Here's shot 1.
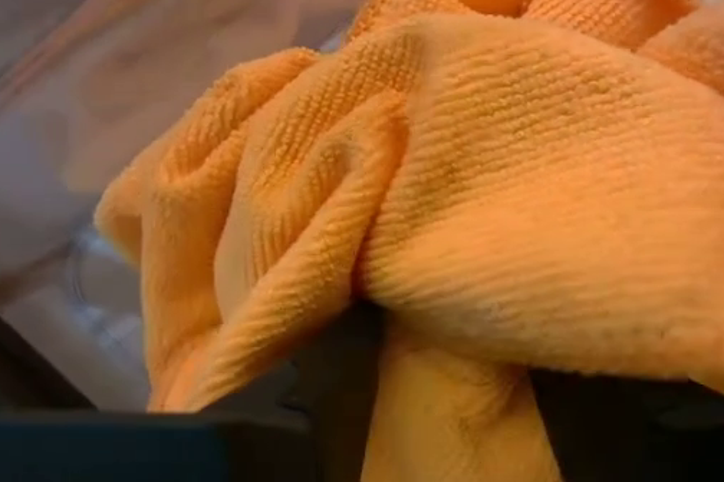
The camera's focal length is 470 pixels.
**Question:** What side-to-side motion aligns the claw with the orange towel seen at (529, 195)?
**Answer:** right: 0.3 in

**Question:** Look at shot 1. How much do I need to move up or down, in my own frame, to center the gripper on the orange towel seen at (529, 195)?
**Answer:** up: 1.4 in

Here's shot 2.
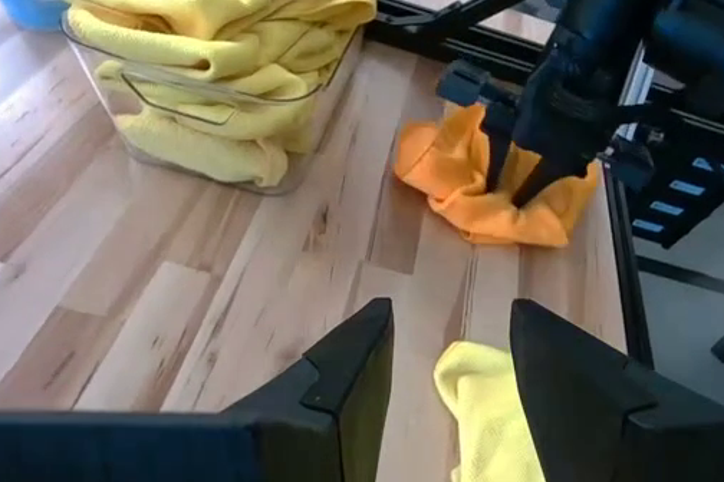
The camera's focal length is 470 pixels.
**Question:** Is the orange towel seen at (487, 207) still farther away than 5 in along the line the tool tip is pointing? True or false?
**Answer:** true

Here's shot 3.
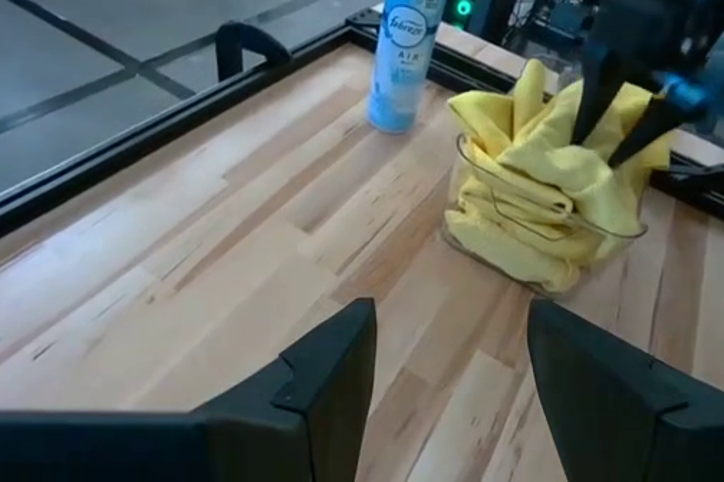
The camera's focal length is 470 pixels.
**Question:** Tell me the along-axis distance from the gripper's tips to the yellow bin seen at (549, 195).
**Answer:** 10.4 in

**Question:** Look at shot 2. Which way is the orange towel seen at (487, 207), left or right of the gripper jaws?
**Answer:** right

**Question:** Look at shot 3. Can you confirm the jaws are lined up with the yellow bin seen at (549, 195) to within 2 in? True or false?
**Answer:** false

